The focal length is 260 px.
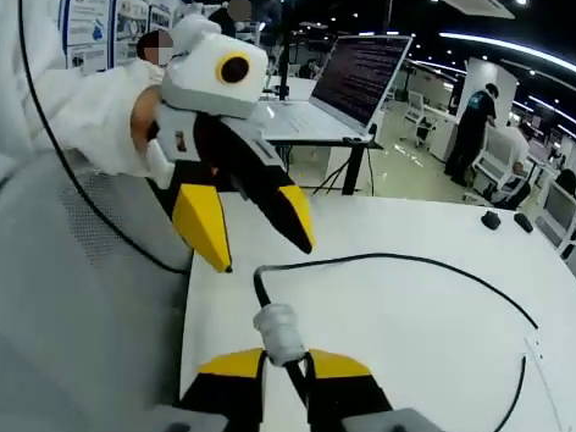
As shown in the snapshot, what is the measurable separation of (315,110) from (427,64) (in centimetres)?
603.9

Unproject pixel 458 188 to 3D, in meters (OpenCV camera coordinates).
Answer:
(2.184, -0.399, 2.790)

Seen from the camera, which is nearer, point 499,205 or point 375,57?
point 375,57

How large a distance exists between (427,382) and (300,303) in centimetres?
20.8

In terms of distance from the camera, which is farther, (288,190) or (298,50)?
(298,50)

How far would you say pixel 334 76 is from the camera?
629mm

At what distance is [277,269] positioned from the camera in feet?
1.253

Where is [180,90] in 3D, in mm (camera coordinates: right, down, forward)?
(-75, -89, 154)

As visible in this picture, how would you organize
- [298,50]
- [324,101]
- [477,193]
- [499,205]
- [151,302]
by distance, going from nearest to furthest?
[151,302] → [324,101] → [499,205] → [477,193] → [298,50]

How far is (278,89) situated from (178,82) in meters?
1.327

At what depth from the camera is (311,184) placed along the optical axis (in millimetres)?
2096

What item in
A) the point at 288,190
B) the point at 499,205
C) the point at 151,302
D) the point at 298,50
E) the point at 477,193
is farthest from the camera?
the point at 298,50

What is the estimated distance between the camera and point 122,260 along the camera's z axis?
23.7 cm

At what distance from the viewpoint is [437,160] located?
141.05 inches

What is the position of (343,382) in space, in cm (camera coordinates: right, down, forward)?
(2.0, 5.8, 7.5)

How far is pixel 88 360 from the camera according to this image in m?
0.148

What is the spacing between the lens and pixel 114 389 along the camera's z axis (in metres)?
0.158

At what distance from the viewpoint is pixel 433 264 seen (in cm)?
43.2

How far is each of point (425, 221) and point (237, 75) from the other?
544mm

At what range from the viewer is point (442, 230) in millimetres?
535

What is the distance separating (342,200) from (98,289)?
1.649 feet

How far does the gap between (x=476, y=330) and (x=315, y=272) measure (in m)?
0.295

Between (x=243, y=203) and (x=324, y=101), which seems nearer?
(x=243, y=203)
